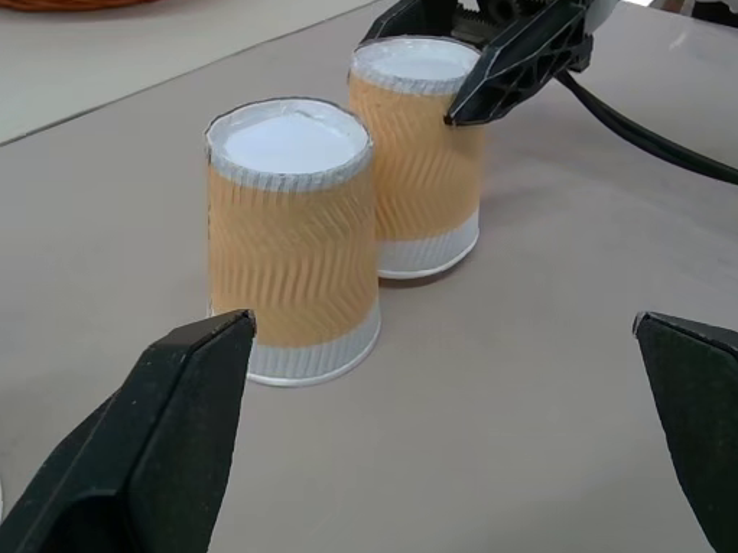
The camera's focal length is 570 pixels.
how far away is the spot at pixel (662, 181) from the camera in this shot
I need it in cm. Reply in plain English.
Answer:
The distance from the camera to the spot at pixel (662, 181) is 33.6 cm.
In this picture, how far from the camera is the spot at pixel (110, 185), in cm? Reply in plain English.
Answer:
The distance between the lens and the spot at pixel (110, 185) is 30.0 cm.
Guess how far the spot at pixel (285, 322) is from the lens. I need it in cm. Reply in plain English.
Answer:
As far as I can tell, the spot at pixel (285, 322) is 20.2 cm from the camera.
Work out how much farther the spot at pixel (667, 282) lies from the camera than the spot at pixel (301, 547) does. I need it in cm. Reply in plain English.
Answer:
The difference in camera distance, the spot at pixel (667, 282) minus the spot at pixel (301, 547), is 10.1 cm.
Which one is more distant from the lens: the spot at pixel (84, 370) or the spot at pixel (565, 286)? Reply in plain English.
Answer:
In terms of distance to the camera, between the spot at pixel (84, 370) and the spot at pixel (565, 286) the larger belongs to the spot at pixel (565, 286).
